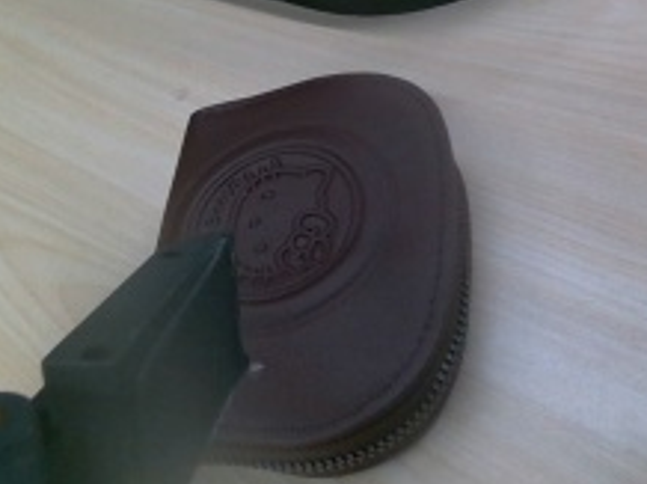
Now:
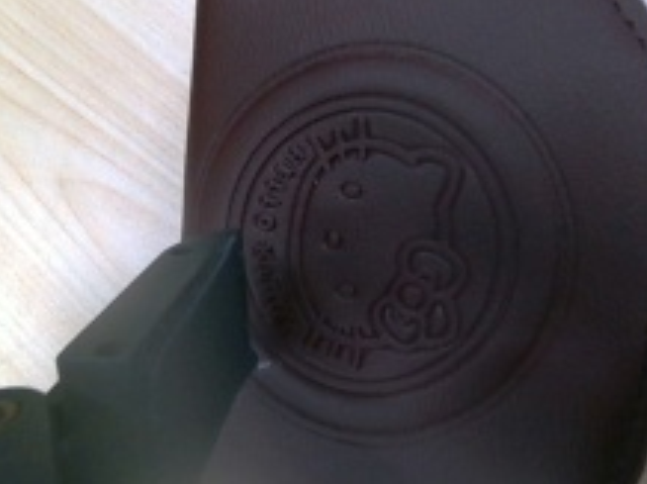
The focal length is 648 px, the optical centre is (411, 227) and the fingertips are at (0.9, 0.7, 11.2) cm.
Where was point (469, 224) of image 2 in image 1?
[336, 198]
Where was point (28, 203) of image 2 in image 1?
[29, 308]
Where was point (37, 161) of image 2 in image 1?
[46, 279]
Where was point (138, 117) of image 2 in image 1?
[129, 237]
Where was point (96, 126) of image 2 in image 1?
[97, 248]
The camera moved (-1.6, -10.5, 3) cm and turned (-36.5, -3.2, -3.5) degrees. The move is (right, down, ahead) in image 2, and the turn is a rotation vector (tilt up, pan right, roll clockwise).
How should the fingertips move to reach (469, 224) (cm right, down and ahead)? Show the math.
Match in image 1: (336, 198)
Lens distortion: small
With the camera's turn undone = (336, 198) rotated by (36.5, 3.2, 3.5) degrees = (376, -302)
Shift in y = -302 - 224 = -526 px
Pixels from centre = -302 - 227 = -529 px
Depth = (focal length * move down - pixels from centre * move ahead) / shift = (648 * (-10.5) - (-529) * 3) / (-526) = (-6804 - (-1587)) / (-526) = -5217 / (-526) = 9.9 cm
Right of the camera = (x - centre x) * depth / focal length = (469 - 411) * 9.9 / 648 = 0.9 cm
Down from the camera = (y - centre y) * depth / focal length = (224 - 227) * 9.9 / 648 = 0.0 cm
From the fingertips = (right, down, depth) - fingertips = (0.9, 0.0, 9.9) - (0.9, 0.7, 11.2) = (0.0, -0.7, -1.3) cm
Would closing now pinch that exact spot? maybe
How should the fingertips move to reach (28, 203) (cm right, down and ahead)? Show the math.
Match in image 1: (29, 308)
Lens distortion: small
With the camera's turn undone = (29, 308) rotated by (36.5, 3.2, 3.5) degrees = (34, -160)
Shift in y = -160 - 203 = -363 px
Pixels from centre = -160 - 227 = -387 px
Depth = (focal length * move down - pixels from centre * move ahead) / shift = (648 * (-10.5) - (-387) * 3) / (-363) = (-6804 - (-1161)) / (-363) = -5643 / (-363) = 15.5 cm
Right of the camera = (x - centre x) * depth / focal length = (28 - 411) * 15.5 / 648 = -9.2 cm
Down from the camera = (y - centre y) * depth / focal length = (203 - 227) * 15.5 / 648 = -0.6 cm
From the fingertips = (right, down, depth) - fingertips = (-9.2, -0.6, 15.5) - (0.9, 0.7, 11.2) = (-10.1, -1.3, 4.3) cm
Would closing now pinch that exact spot? no
